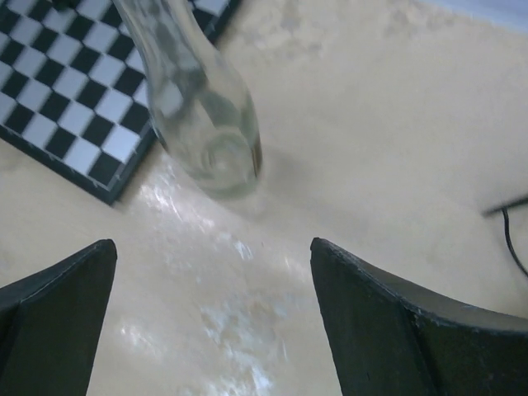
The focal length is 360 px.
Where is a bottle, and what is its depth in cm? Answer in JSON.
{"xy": [199, 98], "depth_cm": 22.1}
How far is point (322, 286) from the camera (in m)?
0.134
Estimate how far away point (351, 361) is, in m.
0.106
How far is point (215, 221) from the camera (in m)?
0.402
